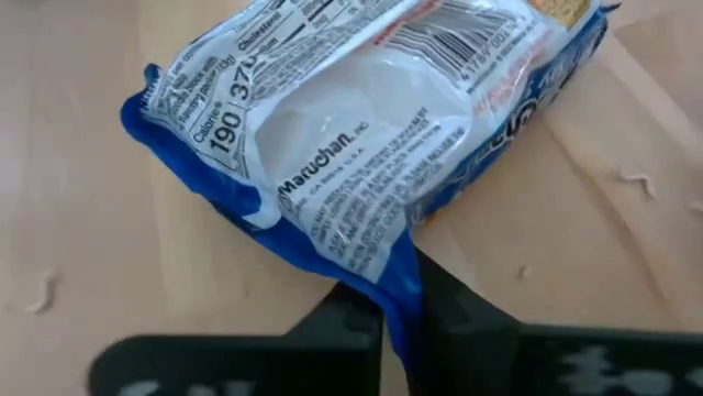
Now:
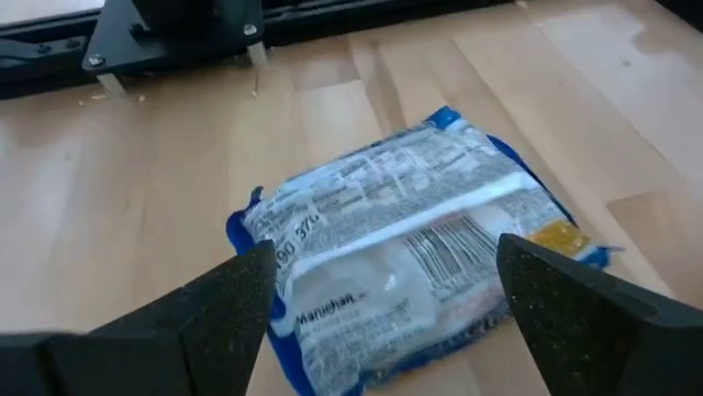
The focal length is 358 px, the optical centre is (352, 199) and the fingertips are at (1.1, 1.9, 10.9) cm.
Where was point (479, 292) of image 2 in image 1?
[506, 69]
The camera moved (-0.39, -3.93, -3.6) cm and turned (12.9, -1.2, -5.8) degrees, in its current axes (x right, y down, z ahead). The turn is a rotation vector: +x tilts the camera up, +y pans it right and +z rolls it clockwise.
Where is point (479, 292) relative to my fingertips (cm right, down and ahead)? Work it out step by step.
Match in image 1: (506, 69)
Lens distortion: small
With the camera's turn undone = (506, 69) rotated by (-12.9, 1.2, 5.8) degrees = (515, 169)
Parallax in y = 169 - 292 = -123 px
Pixels from centre = 169 - 199 = -30 px
Depth = (focal length * move down - pixels from centre * move ahead) / parallax = (358 * (-3.93) - (-30) * (-3.6)) / (-123) = (-1406.94 - 108) / (-123) = -1514.94 / (-123) = 12.3 cm
Right of the camera = (x - centre x) * depth / focal length = (479 - 352) * 12.3 / 358 = 4.4 cm
Down from the camera = (y - centre y) * depth / focal length = (292 - 199) * 12.3 / 358 = 3.2 cm
From the fingertips = (right, down, depth) - fingertips = (4.4, 3.2, 12.3) - (1.1, 1.9, 10.9) = (3.3, 1.3, 1.4) cm
Between the fingers? no
